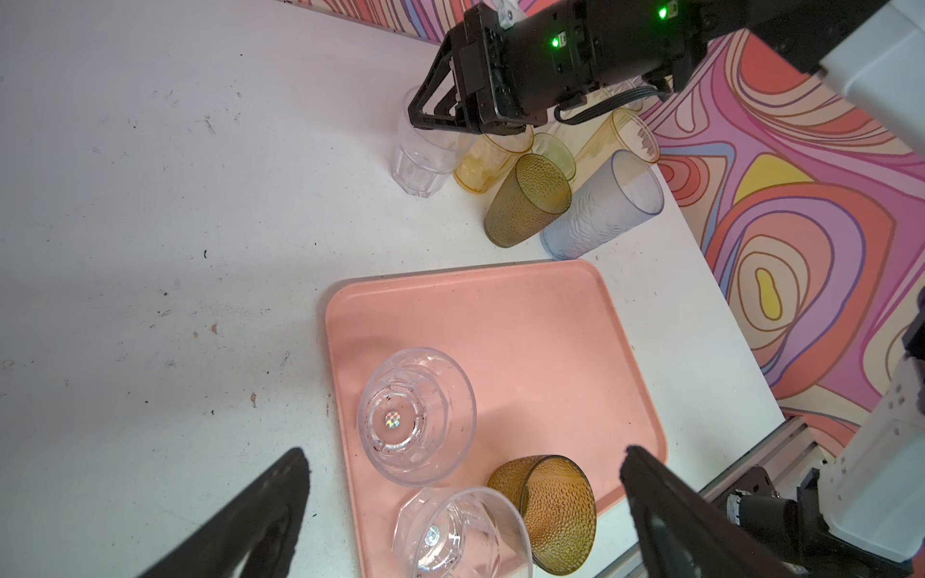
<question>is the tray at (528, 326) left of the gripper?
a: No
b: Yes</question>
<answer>a: No</answer>
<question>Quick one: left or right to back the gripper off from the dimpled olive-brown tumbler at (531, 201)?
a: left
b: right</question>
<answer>a: left</answer>
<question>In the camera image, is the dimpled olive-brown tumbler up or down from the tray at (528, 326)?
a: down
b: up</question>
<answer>b: up</answer>
